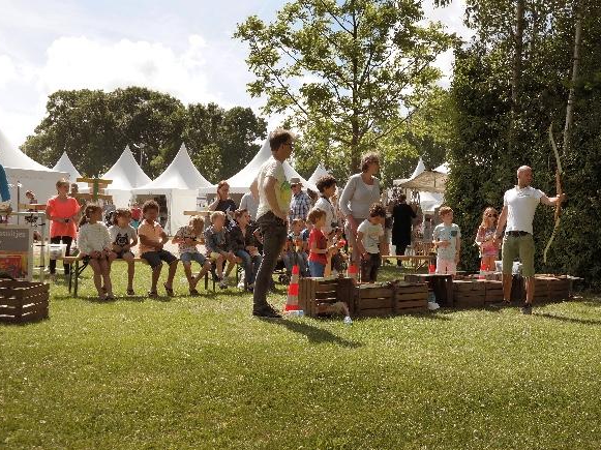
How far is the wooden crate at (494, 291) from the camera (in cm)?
1039.1
